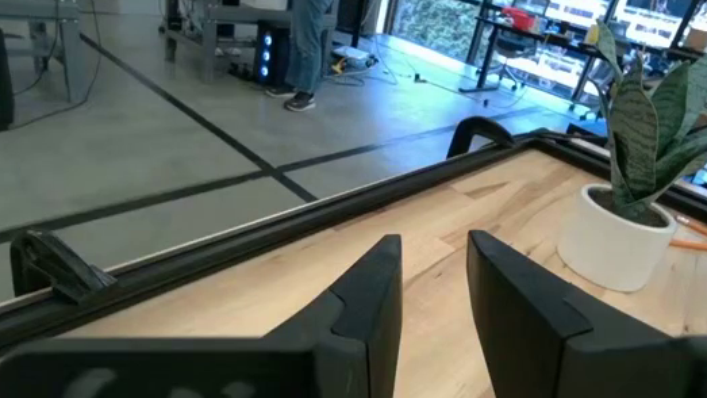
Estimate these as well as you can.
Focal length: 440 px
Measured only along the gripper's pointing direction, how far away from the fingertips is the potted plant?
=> 11.0 inches
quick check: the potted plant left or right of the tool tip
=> right
